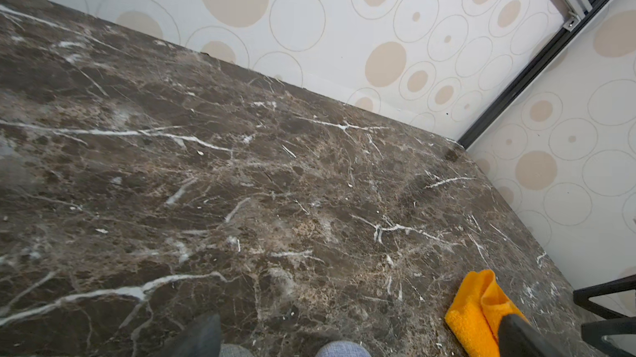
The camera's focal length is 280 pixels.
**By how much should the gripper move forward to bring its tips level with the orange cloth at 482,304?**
approximately 0.179 meters

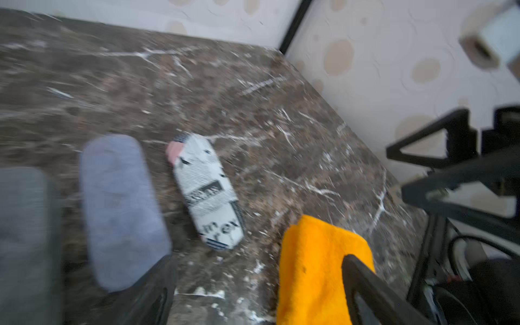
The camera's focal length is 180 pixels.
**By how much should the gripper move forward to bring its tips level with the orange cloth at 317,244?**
approximately 0.098 meters

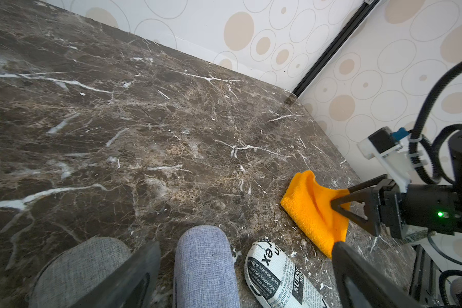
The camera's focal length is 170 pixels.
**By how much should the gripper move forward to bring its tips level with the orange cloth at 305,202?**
approximately 0.187 meters

